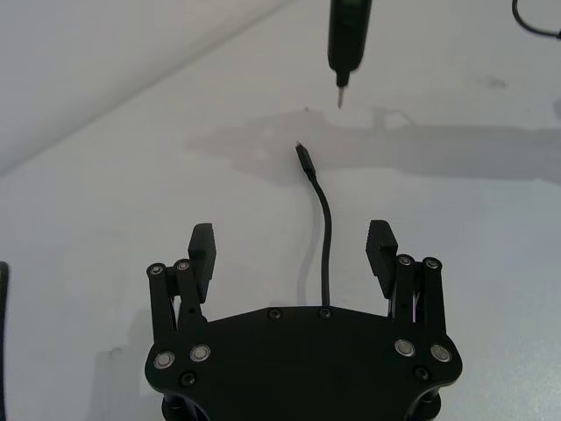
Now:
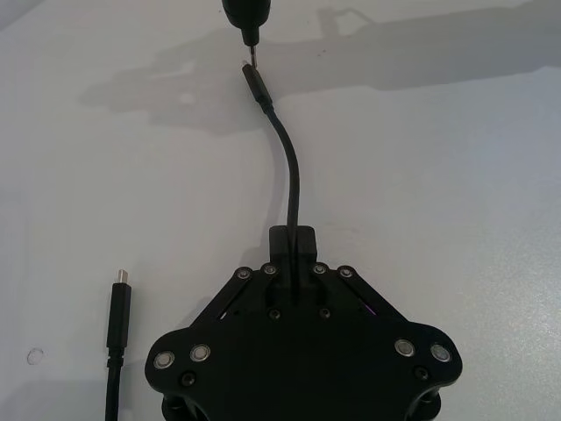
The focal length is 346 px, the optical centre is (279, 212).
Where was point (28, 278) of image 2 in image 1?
[114, 293]
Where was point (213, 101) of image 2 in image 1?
[269, 169]
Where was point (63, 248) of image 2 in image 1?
[142, 272]
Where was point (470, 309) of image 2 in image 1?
hidden
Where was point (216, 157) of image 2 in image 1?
[268, 213]
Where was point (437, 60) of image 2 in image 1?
[450, 152]
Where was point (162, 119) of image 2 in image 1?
[228, 180]
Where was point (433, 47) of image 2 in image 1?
[447, 142]
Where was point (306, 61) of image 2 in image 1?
[345, 145]
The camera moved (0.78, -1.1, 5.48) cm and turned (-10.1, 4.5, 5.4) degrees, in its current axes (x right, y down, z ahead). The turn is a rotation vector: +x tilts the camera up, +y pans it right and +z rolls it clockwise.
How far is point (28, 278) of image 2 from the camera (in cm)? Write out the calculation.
In image 1: (114, 293)
Lens distortion: small
Corrected for the turn = (114, 293) rotated by (10.1, -4.5, -5.4) degrees = (91, 249)
Disparity in x = 91 - 28 = 63 px
Pixels from centre = 91 - 279 = -188 px
Depth = (focal length * move right - pixels from centre * move ahead) / disparity = (346 * 0.78 - (-188) * 5.48) / 63 = (269.88 - (-1030.24)) / 63 = 1300.12 / 63 = 20.6 cm
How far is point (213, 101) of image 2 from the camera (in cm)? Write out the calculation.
In image 1: (269, 169)
Lens distortion: small
Corrected for the turn = (269, 169) rotated by (10.1, -4.5, -5.4) degrees = (234, 107)
Disparity in x = 234 - 213 = 21 px
Pixels from centre = 234 - 279 = -45 px
Depth = (focal length * move right - pixels from centre * move ahead) / disparity = (346 * 0.78 - (-45) * 5.48) / 21 = (269.88 - (-246.6)) / 21 = 516.48 / 21 = 24.6 cm
